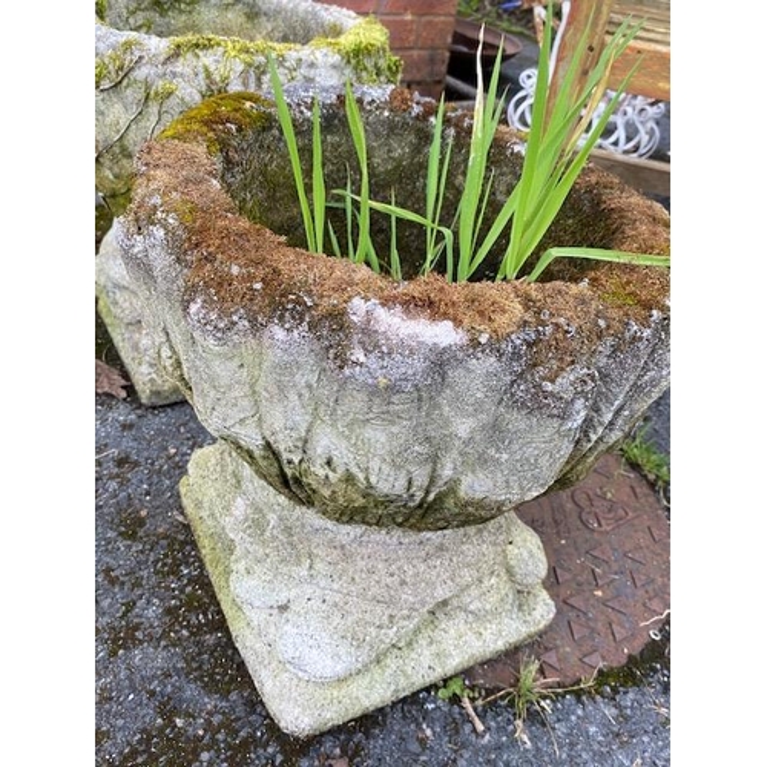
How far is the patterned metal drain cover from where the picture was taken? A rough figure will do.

about 119 centimetres

